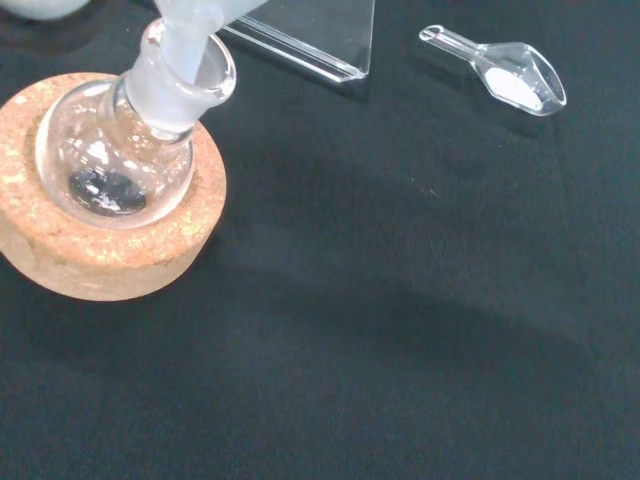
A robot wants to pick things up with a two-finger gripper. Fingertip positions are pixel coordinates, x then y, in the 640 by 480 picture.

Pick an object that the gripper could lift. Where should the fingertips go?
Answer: [[487, 34], [492, 98]]

